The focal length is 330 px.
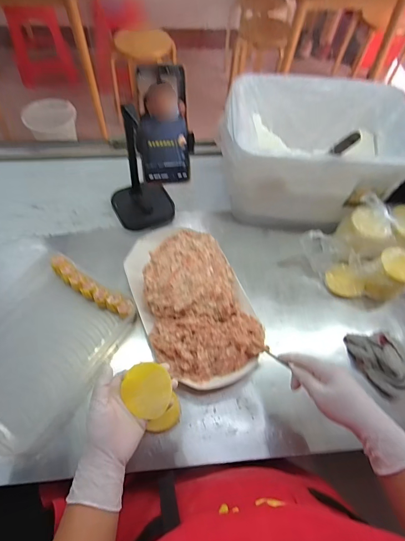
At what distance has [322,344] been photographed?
2.014 ft

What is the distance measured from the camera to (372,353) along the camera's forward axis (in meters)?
0.583

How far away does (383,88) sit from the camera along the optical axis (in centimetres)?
72.6

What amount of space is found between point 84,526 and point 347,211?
69.2 centimetres

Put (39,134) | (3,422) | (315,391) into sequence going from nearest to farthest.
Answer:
(315,391)
(3,422)
(39,134)

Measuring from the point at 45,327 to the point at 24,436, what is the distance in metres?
0.180

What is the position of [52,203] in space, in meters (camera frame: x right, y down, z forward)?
(-0.344, -0.151, 0.760)

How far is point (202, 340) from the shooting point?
53.6cm

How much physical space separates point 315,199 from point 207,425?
1.583 ft

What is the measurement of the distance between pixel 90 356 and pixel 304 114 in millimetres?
696

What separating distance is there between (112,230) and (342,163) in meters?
0.469

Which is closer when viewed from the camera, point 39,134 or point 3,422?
point 3,422

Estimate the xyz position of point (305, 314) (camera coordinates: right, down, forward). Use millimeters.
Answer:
(201, 88, 648)

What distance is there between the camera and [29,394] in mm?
523

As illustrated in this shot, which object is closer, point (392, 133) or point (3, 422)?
point (3, 422)

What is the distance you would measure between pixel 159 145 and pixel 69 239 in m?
0.303

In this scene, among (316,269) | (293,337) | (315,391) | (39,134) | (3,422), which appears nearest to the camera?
(315,391)

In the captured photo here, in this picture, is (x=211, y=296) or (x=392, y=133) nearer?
(x=211, y=296)

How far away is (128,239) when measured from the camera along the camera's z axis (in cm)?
70.8

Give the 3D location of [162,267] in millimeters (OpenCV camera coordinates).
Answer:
(-73, -3, 590)

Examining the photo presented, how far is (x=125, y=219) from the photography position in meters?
0.731

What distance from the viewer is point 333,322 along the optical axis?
2.106 ft

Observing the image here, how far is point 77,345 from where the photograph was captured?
57.1 cm
